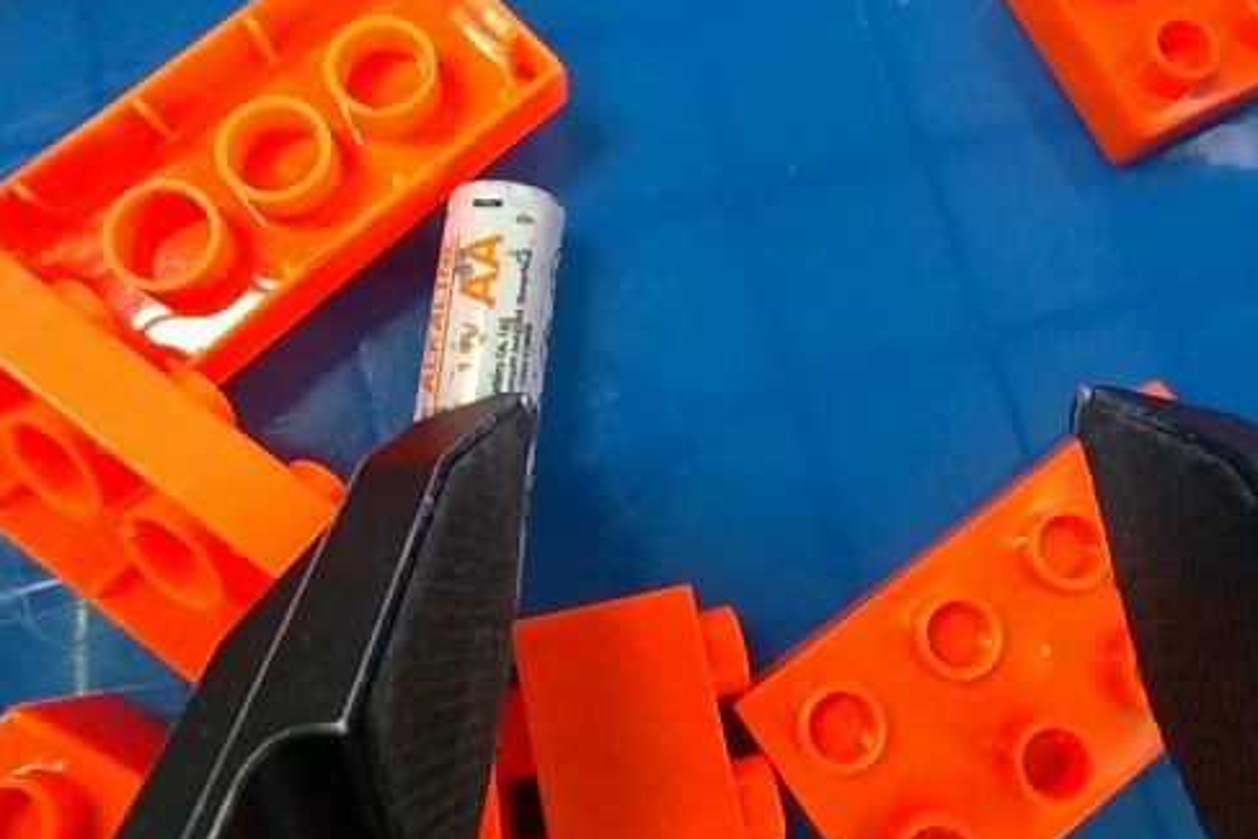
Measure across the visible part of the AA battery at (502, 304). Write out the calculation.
Physical size: about 1.3 cm
Edge pixels: (436, 295), (551, 311)
Apparent size = sqrt((551 - 436)^2 + (311 - 295)^2) = 116 px
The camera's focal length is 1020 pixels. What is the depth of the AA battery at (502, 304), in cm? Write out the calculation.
Depth = focal length * physical size / apparent size = 1020 * 1.3 / 116 = 11.4 cm
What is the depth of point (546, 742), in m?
0.103
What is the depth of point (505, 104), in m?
0.122
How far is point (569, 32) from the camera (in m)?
0.139
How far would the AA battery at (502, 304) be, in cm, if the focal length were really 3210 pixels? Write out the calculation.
Depth = focal length * physical size / apparent size = 3210 * 1.3 / 116 = 36.0 cm
